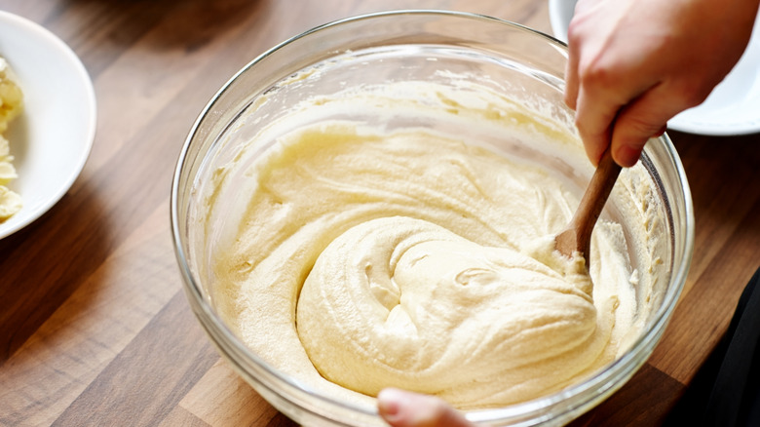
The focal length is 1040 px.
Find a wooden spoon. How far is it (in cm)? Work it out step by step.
Position in the image: (589, 210)
Endpoints: (567, 256), (611, 153)
Span in the image = √((611 − 567)² + (256 − 153)²) = 112 px
Real span ≈ 5.5 cm
Depth = focal length × real span / span in the image = 1040 × 5.5 / 112 = 51.1 cm
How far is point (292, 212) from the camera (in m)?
0.559
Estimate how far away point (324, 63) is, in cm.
57.2
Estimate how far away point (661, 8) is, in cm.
43.2
